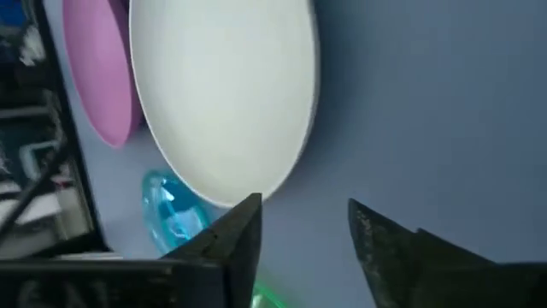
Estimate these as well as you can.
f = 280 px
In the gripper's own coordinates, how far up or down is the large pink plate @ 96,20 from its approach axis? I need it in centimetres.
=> up: 9.2 cm
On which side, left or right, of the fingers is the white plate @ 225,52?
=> left
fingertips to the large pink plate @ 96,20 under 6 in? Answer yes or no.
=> no
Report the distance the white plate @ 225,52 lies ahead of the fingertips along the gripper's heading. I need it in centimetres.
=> about 11.9 cm
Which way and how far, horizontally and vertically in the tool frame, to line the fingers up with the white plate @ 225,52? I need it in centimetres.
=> left: 4.7 cm, then up: 5.6 cm
